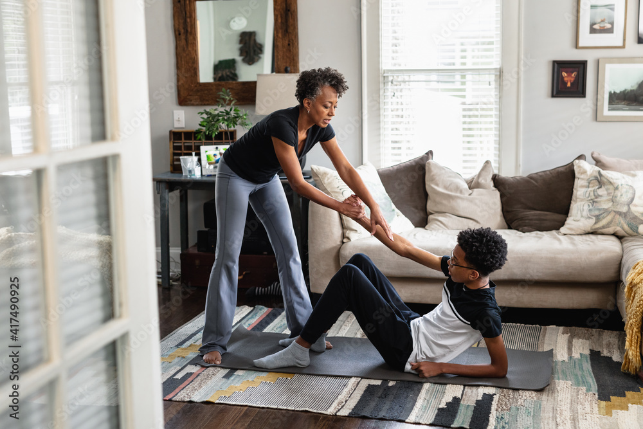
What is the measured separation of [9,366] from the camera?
2.75 ft

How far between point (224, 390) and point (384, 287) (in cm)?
77

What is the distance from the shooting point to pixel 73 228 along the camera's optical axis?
3.09 feet

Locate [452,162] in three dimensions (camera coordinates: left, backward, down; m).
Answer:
(-0.88, -3.96, -0.35)

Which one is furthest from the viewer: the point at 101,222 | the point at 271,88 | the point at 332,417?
the point at 271,88

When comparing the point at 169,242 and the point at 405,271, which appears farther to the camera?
the point at 169,242

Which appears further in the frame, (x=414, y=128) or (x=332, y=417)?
(x=414, y=128)

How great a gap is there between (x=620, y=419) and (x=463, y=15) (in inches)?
105

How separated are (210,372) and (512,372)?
1265mm

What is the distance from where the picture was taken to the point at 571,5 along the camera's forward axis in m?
3.69

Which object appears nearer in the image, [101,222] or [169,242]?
[101,222]

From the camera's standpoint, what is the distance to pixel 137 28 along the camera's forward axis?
3.36 ft

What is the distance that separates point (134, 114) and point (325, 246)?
2294 mm

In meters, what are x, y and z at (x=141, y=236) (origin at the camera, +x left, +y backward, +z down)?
(0.33, -1.07, 0.04)

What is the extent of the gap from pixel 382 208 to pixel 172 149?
65.4 inches

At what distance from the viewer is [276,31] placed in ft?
13.2

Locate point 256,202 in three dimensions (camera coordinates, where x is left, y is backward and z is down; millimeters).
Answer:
(298, -2678, -56)

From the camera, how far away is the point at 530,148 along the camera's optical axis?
12.7 feet

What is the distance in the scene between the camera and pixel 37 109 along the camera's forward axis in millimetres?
847

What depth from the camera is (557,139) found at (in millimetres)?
3820

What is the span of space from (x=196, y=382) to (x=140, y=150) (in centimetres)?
161

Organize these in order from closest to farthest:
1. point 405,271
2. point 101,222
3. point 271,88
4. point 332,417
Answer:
1. point 101,222
2. point 332,417
3. point 405,271
4. point 271,88

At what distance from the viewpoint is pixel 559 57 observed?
12.3ft
